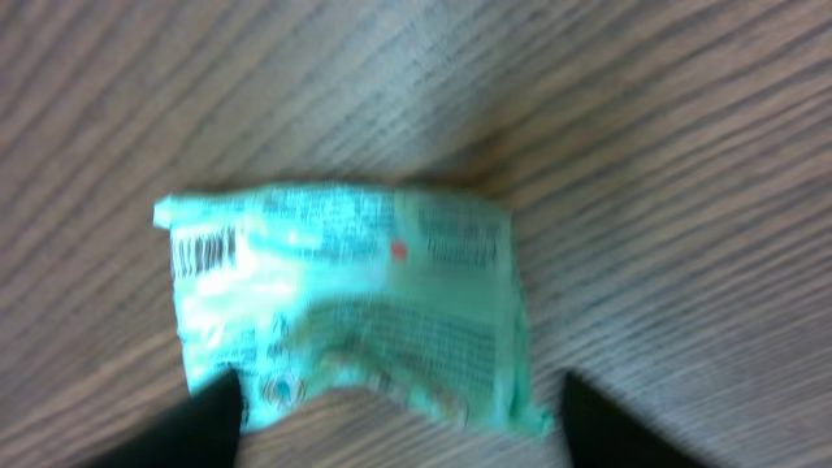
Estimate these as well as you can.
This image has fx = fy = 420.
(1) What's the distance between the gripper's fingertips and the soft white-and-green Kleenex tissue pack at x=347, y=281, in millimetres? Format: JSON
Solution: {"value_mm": 51}
